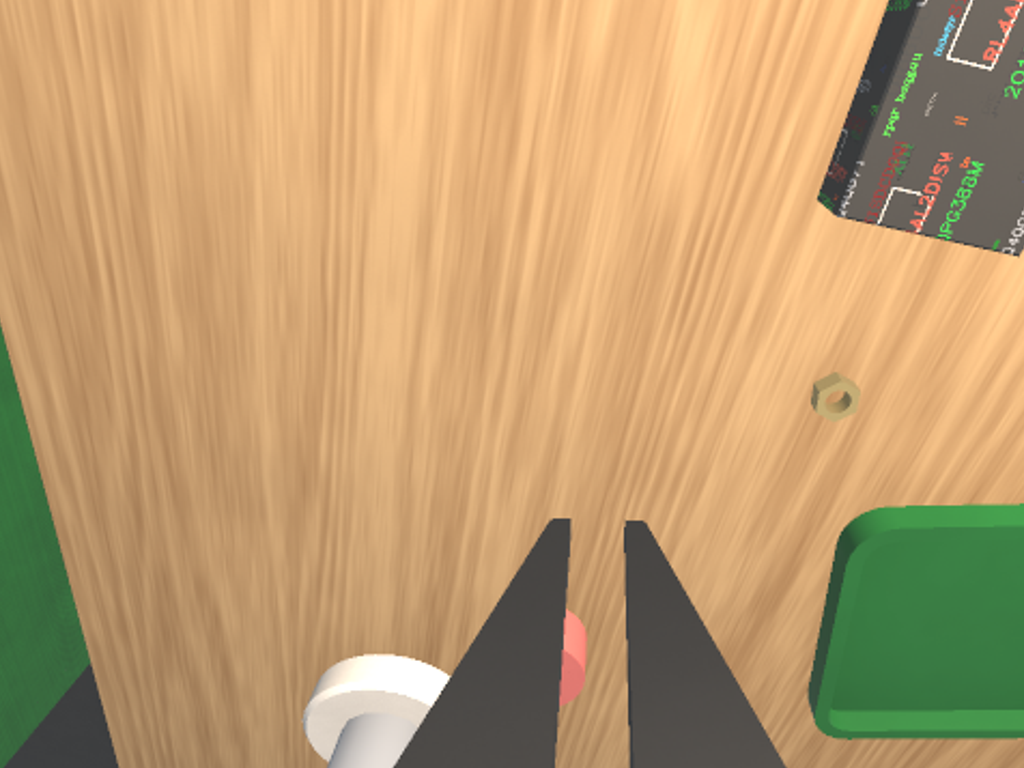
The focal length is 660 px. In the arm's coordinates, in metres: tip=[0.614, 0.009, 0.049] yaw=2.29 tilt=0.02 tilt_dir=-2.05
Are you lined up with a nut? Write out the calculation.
Nut: at (835, 407)
Where the gripper would land: (604, 340)
Error right in the picture: about 0.094 m
Error up in the picture: about -0.025 m
Picture right, in the arm's axes = (cos(yaw), sin(yaw)) = (cos(2.29), sin(2.29)) = (-0.659, 0.752)
Picture up, in the arm's axes = (-sin(yaw), cos(yaw)) = (-0.752, -0.659)
Move = error right * picture right + error up * picture up = 0.094 * (-0.659, 0.752) + (-0.025) * (-0.752, -0.659) = (-0.043, 0.087) m
New position = tip + move = (0.614, 0.009) + (-0.043, 0.087) = (0.571, 0.096) m
Length of the move = sqrt((-0.043)^2 + 0.087^2) = 0.097 m
Lined up (within 0.02 m)? 0.097 >= 0.02, so no
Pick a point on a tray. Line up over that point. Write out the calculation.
Tray: at (977, 618)
Where the gripper would land: (604, 340)
Error right in the picture: about 0.189 m
Error up in the picture: about -0.142 m
Picture right, in the arm's axes = (cos(yaw), sin(yaw)) = (cos(2.29), sin(2.29)) = (-0.659, 0.752)
Picture up, in the arm's axes = (-sin(yaw), cos(yaw)) = (-0.752, -0.659)
Move = error right * picture right + error up * picture up = 0.189 * (-0.659, 0.752) + (-0.142) * (-0.752, -0.659) = (-0.018, 0.236) m
New position = tip + move = (0.614, 0.009) + (-0.018, 0.236) = (0.596, 0.245) m
Length of the move = sqrt((-0.018)^2 + 0.236^2) = 0.237 m
Lined up already (within 0.02 m)? 0.237 >= 0.02, so no
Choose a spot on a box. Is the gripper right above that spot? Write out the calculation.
Box: at (992, 72)
Where the gripper would land: (604, 340)
Error right in the picture: about 0.106 m
Error up in the picture: about 0.095 m
Picture right, in the arm's axes = (cos(yaw), sin(yaw)) = (cos(2.29), sin(2.29)) = (-0.659, 0.752)
Picture up, in the arm's axes = (-sin(yaw), cos(yaw)) = (-0.752, -0.659)
Move = error right * picture right + error up * picture up = 0.106 * (-0.659, 0.752) + 0.095 * (-0.752, -0.659) = (-0.141, 0.017) m
New position = tip + move = (0.614, 0.009) + (-0.141, 0.017) = (0.473, 0.026) m
Length of the move = sqrt((-0.141)^2 + 0.017^2) = 0.142 m
Lined up (within 0.02 m)? 0.142 >= 0.02, so no
